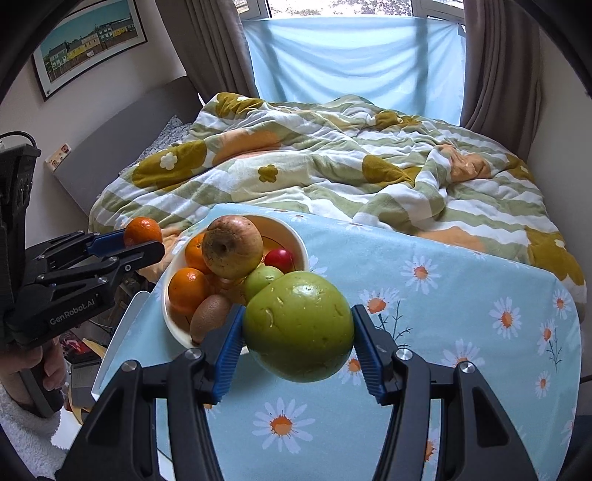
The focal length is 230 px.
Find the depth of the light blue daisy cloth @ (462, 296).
9.0 in
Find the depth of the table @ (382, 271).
10.7 in
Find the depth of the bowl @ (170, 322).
9.4 in
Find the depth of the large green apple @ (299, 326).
3.6 in
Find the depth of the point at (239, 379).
8.8 in
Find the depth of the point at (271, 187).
27.4 in
